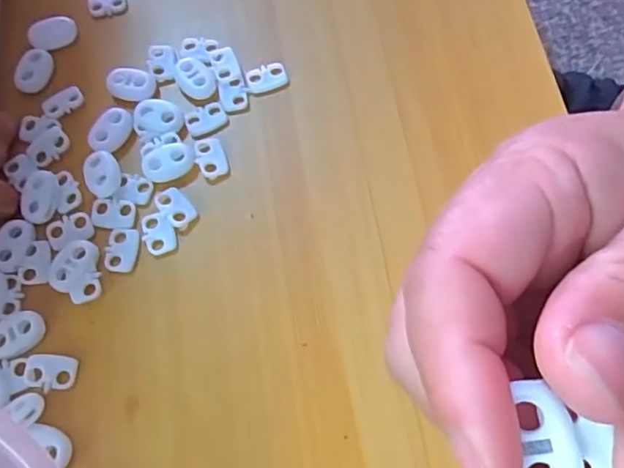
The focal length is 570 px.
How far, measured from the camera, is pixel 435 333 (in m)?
0.10

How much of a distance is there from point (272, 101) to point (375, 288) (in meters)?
0.10

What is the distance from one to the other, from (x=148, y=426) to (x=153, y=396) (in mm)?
11

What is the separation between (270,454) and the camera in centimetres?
20.6

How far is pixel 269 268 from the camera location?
0.23 metres

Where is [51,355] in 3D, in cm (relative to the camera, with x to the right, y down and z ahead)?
(-9.9, 4.6, 22.0)

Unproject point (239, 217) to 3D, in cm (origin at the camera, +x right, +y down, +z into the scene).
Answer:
(-3.0, -0.7, 24.0)

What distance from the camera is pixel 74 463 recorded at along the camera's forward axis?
8.21 inches

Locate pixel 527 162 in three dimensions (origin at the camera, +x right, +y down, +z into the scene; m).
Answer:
(0.044, -0.015, 0.118)

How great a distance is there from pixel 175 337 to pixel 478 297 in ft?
0.48

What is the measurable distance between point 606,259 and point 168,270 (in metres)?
0.17

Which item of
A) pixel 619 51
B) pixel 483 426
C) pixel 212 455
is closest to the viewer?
pixel 483 426

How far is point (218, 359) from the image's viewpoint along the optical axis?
0.22 metres

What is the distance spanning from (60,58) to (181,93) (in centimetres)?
6.6

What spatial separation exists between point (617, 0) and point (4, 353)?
1.04 m

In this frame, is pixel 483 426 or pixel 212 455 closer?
pixel 483 426

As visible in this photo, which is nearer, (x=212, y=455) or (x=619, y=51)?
(x=212, y=455)

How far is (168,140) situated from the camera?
0.25 metres

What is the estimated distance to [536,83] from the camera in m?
0.26

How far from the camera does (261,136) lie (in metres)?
0.25

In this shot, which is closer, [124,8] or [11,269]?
[11,269]

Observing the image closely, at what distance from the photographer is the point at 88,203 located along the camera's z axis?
24.4 cm

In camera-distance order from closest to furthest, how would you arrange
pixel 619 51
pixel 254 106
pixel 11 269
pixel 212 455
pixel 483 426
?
1. pixel 483 426
2. pixel 212 455
3. pixel 11 269
4. pixel 254 106
5. pixel 619 51
